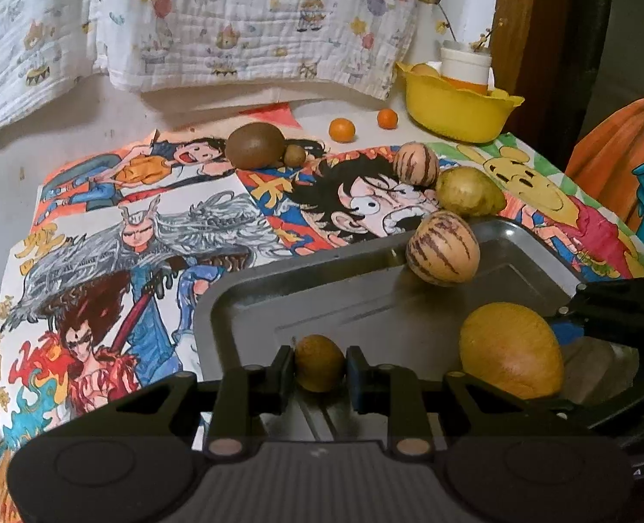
the metal tray seen at x=360, y=288 vs the kiwi seen at x=253, y=144 nearer camera ... the metal tray
nearest pick (the small brown-green fruit seen at x=319, y=368, the yellow-green fruit seen at x=468, y=191) ... the small brown-green fruit
the yellow bowl seen at x=454, y=107 camera range ... 41 centimetres
farther from lens, the cartoon-print cloth seen at x=143, y=237 or pixel x=377, y=388 ... the cartoon-print cloth seen at x=143, y=237
depth of the small brown fruit seen at x=294, y=153 ... 34 centimetres
3D dist the cartoon-print cloth seen at x=143, y=237 to the metal tray seen at x=360, y=288 ... 19 centimetres
camera-to-pixel x=183, y=322 distance ... 19 centimetres
